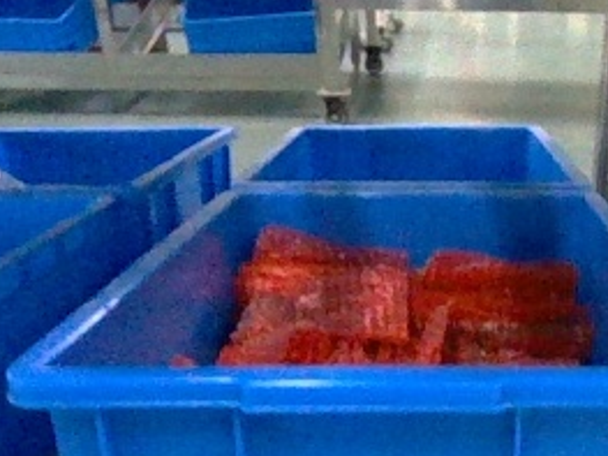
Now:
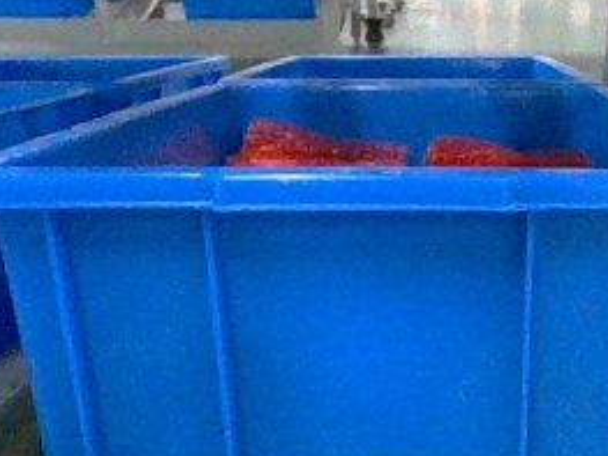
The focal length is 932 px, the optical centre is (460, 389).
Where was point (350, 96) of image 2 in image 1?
[354, 201]
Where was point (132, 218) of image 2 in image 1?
[171, 412]
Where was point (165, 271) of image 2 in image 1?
[199, 454]
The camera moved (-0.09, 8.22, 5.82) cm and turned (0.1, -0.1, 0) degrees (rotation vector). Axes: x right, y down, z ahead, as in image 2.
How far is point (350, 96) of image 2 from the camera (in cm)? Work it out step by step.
Match in image 1: (354, 201)
Lens distortion: small
Corrected for the turn = (354, 201) rotated by (-0.1, 0.1, 0) degrees = (356, 203)
Parallax in y = 203 - 96 = 107 px
Pixels from centre = 203 - 389 = -186 px
Depth = (focal length * move down - pixels from centre * move ahead) / parallax = (932 * 8.22 - (-186) * 5.82) / 107 = (7661.04 - (-1082.52)) / 107 = 8743.56 / 107 = 81.7 cm
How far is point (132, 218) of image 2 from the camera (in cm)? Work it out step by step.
Match in image 1: (171, 412)
Lens distortion: small
Corrected for the turn = (171, 412) rotated by (-0.1, 0.1, 0) degrees = (173, 414)
Parallax in y = 414 - 218 = 196 px
Pixels from centre = 414 - 389 = 25 px
Depth = (focal length * move down - pixels from centre * move ahead) / parallax = (932 * 8.22 - 25 * 5.82) / 196 = (7661.04 - 145.5) / 196 = 7515.54 / 196 = 38.3 cm
